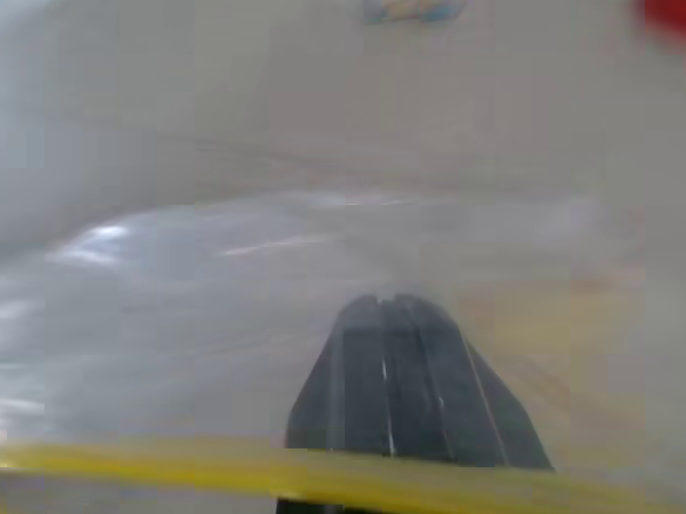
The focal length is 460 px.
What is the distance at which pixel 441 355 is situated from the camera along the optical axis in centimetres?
7.3

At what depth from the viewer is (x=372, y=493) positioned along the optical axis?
6.6 centimetres

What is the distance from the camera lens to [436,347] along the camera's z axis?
0.074 metres

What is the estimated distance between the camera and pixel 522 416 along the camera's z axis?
0.074 meters

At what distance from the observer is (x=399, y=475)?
0.068 metres

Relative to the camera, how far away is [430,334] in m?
0.078

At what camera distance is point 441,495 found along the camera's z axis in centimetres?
6.6

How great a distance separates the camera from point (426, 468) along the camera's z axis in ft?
0.223

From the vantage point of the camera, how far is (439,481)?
2.63 inches
